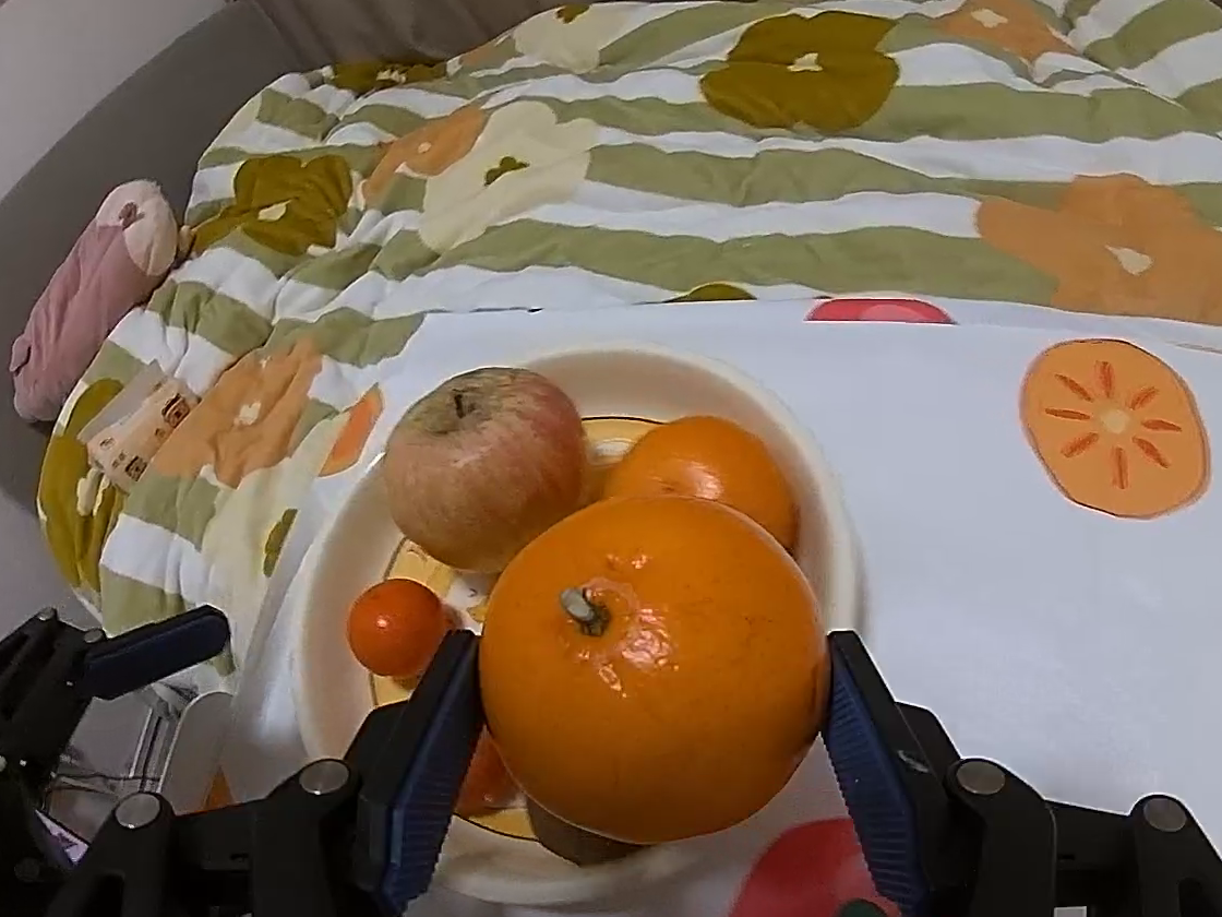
How far back from the lens is the pink plush? Tell me briefly.
70.2cm or so.

What's the grasp width for the orange near 653,645? Tell me briefly.
Approximately 5.5cm.

What's the camera's distance to the striped flowered quilt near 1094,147? Tell me briefly.
50.5cm or so.

